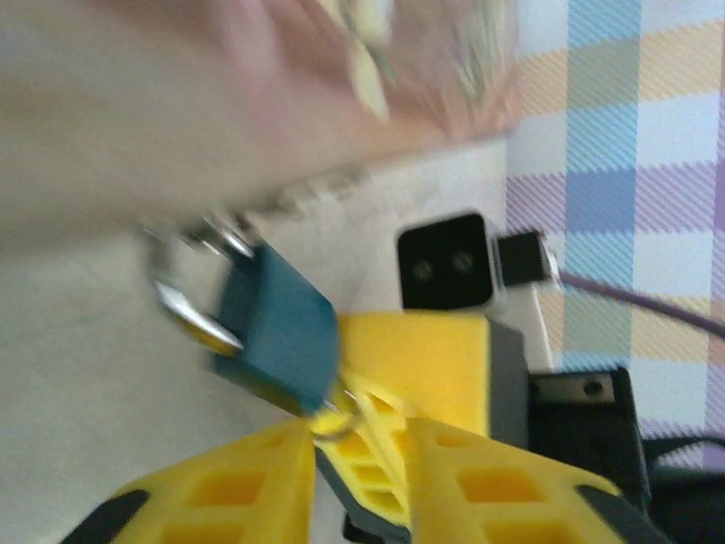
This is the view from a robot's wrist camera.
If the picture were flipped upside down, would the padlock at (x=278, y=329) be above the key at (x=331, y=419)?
no

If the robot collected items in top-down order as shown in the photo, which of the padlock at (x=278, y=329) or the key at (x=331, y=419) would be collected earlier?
the padlock

